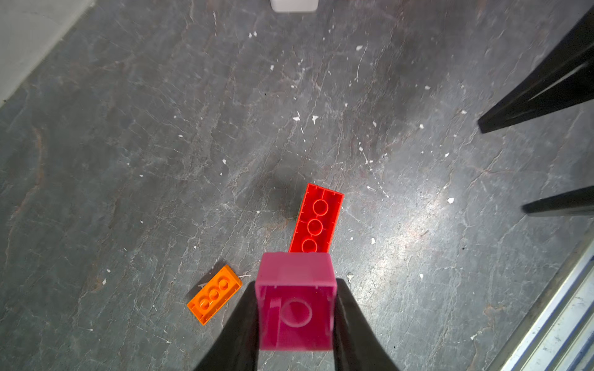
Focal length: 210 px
If I drew a straight line from the pink square plastic brick seen at x=295, y=305 to the spot at x=260, y=39, how long would it be? Don't use digits.
Answer: Thirty-one centimetres.
Could you estimate how far the pink square plastic brick seen at x=295, y=305 is from the camera? Don't use digits.
Answer: Eight centimetres.
Range to the spot at x=192, y=145? Don't use digits.
Answer: Twenty-eight centimetres.
